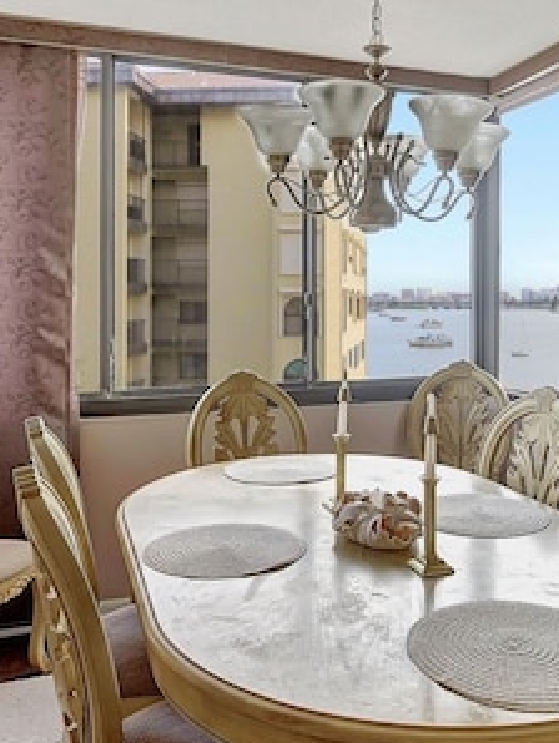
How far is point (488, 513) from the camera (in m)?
2.111
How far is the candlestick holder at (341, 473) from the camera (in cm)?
224.3
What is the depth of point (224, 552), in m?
1.844
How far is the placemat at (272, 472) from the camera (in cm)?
266.0
